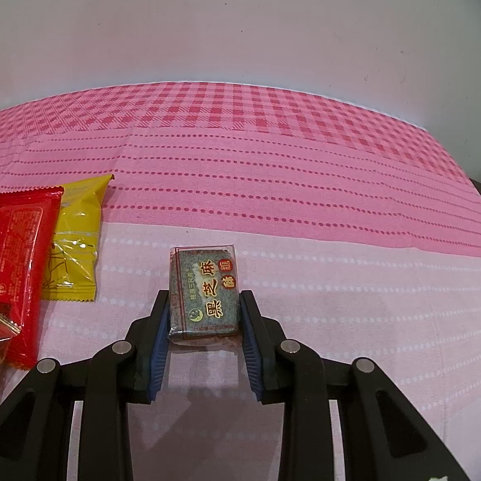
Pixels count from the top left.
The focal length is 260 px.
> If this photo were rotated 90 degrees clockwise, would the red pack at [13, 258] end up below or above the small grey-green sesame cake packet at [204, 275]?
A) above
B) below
A
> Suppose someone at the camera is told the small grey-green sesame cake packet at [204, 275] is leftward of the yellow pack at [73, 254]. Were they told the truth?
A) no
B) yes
A
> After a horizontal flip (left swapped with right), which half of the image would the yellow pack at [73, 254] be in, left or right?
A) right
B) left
A
